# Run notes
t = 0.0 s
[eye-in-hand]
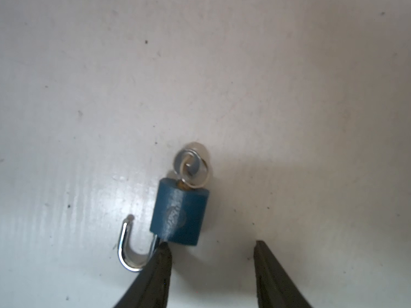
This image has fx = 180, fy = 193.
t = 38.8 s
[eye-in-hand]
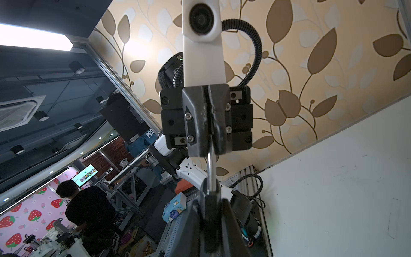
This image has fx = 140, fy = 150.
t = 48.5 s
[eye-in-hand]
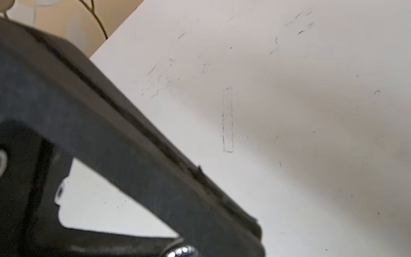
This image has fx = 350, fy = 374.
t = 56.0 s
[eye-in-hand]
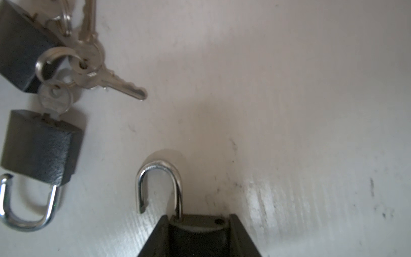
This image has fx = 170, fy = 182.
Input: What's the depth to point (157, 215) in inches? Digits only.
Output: 3.8
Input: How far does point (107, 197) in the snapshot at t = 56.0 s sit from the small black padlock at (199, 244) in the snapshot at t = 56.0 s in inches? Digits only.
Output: 2.2
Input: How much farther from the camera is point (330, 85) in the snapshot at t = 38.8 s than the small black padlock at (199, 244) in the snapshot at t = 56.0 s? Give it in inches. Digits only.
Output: 20.1
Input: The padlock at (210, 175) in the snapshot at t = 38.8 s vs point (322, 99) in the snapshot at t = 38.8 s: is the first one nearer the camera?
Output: yes
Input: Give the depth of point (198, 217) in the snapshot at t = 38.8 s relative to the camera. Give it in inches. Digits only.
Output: 2.9
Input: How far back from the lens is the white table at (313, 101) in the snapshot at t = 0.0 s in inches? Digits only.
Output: 3.4
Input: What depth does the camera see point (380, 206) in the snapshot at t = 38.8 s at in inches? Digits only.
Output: 13.4
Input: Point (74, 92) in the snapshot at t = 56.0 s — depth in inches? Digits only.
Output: 3.5
